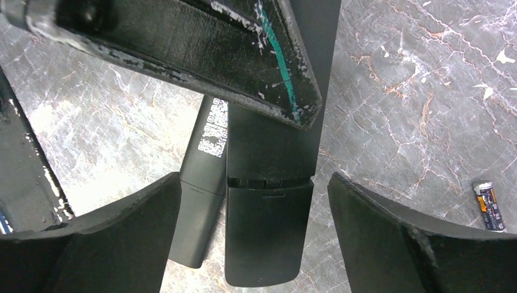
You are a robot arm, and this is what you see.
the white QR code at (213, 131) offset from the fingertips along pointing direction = 5.0 centimetres
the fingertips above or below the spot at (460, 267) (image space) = above
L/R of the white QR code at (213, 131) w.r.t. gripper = left
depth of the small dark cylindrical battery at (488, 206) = 17.3 centimetres
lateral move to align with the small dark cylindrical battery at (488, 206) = 15.5 centimetres right
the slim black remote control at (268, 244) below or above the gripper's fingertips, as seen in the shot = below
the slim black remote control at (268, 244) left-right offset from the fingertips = 0.7 centimetres right
